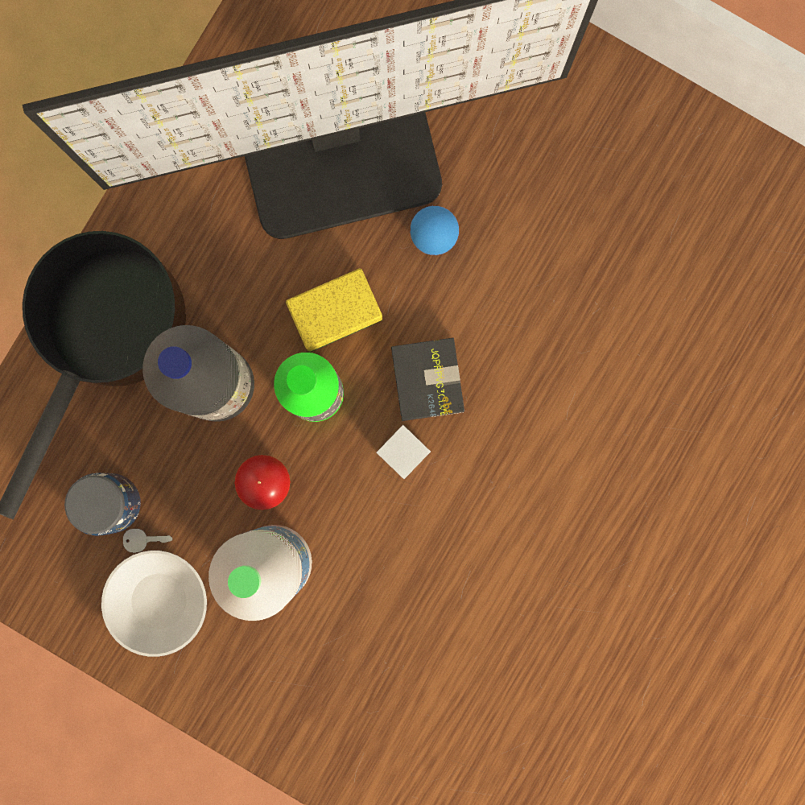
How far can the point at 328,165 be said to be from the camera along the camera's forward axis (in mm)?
1649

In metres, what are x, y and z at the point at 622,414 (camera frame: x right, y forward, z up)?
(0.258, 1.642, -0.014)

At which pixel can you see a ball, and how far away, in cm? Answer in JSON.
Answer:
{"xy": [434, 230], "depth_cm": 159.8}

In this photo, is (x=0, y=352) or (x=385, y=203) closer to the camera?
(x=385, y=203)

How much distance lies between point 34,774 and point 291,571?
53.63 inches

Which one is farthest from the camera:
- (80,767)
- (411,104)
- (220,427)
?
(80,767)

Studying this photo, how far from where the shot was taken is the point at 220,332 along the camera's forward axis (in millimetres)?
1648

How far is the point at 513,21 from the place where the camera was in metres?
1.302

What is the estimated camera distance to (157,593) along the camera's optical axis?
1.628m

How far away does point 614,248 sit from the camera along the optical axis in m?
1.653

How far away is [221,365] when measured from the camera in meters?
1.401

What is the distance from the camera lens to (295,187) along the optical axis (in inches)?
64.86

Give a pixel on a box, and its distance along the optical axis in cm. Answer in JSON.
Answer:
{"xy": [427, 379], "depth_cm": 161.8}

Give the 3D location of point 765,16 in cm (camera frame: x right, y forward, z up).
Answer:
(67.6, 260.4, 71.8)

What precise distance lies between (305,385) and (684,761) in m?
0.636

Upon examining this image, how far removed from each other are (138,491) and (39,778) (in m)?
1.118

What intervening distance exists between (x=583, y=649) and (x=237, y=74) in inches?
30.59

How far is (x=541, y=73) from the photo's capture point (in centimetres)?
150.9

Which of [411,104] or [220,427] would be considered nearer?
[411,104]
